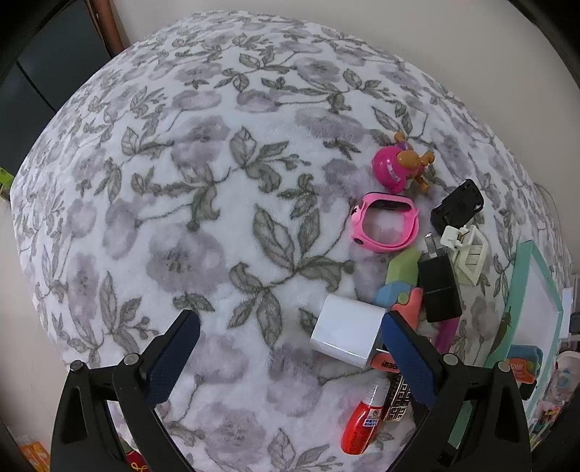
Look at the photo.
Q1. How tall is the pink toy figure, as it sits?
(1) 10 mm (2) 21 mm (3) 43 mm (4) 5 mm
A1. 3

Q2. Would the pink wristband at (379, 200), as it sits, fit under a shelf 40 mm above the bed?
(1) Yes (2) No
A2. 1

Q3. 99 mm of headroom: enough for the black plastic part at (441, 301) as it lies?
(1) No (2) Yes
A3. 2

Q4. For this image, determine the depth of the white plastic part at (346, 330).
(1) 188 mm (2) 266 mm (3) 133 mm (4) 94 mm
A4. 3

